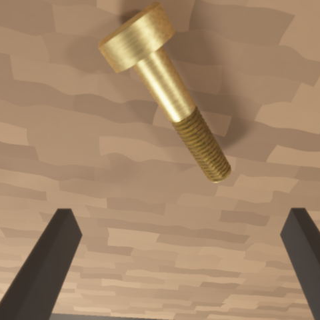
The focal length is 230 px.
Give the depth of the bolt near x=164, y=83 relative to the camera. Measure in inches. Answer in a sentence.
From the viewpoint of this photo, the bolt near x=164, y=83 is 4.8 in away.
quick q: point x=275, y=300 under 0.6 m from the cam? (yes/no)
Yes
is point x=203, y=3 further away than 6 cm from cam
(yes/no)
Yes
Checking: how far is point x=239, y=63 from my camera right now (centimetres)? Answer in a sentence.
Looking through the camera, point x=239, y=63 is about 14.0 cm away.
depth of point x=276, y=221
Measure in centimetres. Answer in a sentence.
From the viewpoint of this photo, point x=276, y=221 is 23.1 cm away.
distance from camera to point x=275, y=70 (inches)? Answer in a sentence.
Point x=275, y=70 is at a depth of 5.5 in.
